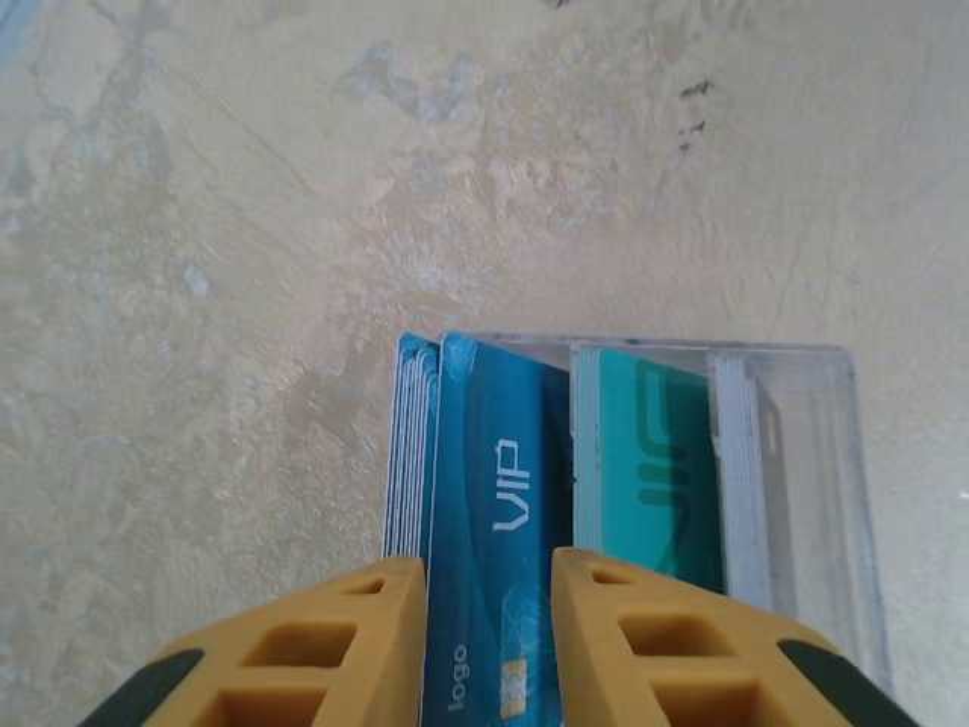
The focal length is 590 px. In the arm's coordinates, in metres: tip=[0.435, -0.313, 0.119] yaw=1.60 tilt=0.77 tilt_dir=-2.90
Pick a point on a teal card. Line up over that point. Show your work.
Teal card: pixel (644, 471)
Where the gripper would land: (519, 564)
Error right in the picture ≈ 0.030 m
Error up in the picture ≈ 0.020 m
Picture right, in the arm's axes = (cos(yaw), sin(yaw)) = (cos(1.60), sin(1.60)) = (-0.029, 1.000)
Picture up, in the arm's axes = (-sin(yaw), cos(yaw)) = (-1.000, -0.029)
Move = error right · picture right + error up · picture up = 0.030 · (-0.029, 1.000) + 0.020 · (-1.000, -0.029) = (-0.021, 0.029) m
Target = tip + move = (0.435, -0.313) + (-0.021, 0.029) = (0.414, -0.284) m
Distance to move = √((-0.021)² + 0.029²) = 0.036 m
Lined up already (within 0.02 m)? 0.036 ≥ 0.02, so no
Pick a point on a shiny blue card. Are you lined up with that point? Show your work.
Shiny blue card: pixel (500, 485)
Where the gripper would land: (519, 564)
Error right in the picture ≈ -0.004 m
Error up in the picture ≈ 0.017 m
Picture right, in the arm's axes = (cos(yaw), sin(yaw)) = (cos(1.60), sin(1.60)) = (-0.029, 1.000)
Picture up, in the arm's axes = (-sin(yaw), cos(yaw)) = (-1.000, -0.029)
Move = error right · picture right + error up · picture up = -0.004 · (-0.029, 1.000) + 0.017 · (-1.000, -0.029) = (-0.017, -0.004) m
Target = tip + move = (0.435, -0.313) + (-0.017, -0.004) = (0.418, -0.317) m
Distance to move = √((-0.017)² + (-0.004)²) = 0.017 m
Lined up (within 0.02 m)? 0.017 < 0.02, so yes
